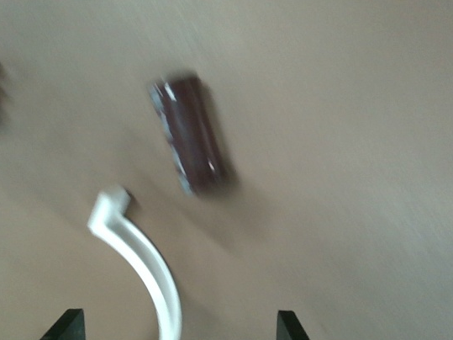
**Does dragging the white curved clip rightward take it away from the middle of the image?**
No

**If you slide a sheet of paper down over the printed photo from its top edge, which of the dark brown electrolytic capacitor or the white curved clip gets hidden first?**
The dark brown electrolytic capacitor

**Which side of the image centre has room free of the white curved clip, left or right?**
Right

